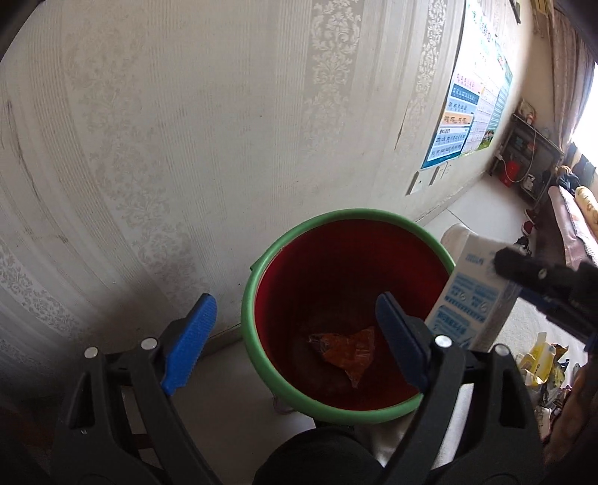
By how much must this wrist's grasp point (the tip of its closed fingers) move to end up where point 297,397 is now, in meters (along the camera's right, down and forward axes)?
(0.000, 0.091, 0.015)

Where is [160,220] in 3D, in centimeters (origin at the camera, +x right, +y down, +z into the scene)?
(-17.0, -1.8, 25.0)

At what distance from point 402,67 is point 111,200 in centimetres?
47.2

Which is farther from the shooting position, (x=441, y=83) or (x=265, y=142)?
(x=441, y=83)

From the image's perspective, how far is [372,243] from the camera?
299mm

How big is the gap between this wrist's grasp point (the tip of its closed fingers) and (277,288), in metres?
0.166

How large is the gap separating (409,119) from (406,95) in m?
0.067

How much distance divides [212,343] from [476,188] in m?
1.939

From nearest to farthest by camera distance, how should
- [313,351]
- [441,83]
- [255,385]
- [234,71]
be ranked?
[234,71]
[313,351]
[441,83]
[255,385]

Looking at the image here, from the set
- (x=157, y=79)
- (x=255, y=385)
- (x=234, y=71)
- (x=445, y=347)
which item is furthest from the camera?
(x=255, y=385)

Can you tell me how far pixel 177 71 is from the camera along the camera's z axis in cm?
15.1

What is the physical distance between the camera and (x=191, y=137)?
8.19 inches

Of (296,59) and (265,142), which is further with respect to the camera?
(265,142)

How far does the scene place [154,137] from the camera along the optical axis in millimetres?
183

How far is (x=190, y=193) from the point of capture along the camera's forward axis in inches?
10.00

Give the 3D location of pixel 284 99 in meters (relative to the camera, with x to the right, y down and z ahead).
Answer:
(-0.016, -0.159, 0.238)

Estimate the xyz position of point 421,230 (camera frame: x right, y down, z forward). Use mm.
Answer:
(153, -5, 254)

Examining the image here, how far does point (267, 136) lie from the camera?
0.863 ft

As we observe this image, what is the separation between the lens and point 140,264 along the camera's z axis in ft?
0.880

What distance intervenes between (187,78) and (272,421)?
0.736 metres

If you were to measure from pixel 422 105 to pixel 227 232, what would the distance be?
18.59 inches

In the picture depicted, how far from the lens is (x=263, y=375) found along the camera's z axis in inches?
6.32

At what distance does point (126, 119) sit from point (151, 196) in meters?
0.096

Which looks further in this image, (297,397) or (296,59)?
(296,59)

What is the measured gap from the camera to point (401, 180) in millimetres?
562

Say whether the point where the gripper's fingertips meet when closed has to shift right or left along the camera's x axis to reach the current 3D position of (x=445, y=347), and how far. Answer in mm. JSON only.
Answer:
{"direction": "right", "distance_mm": 51}

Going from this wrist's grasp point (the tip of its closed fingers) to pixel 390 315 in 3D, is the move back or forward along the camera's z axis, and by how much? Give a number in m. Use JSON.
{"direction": "back", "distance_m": 0.038}
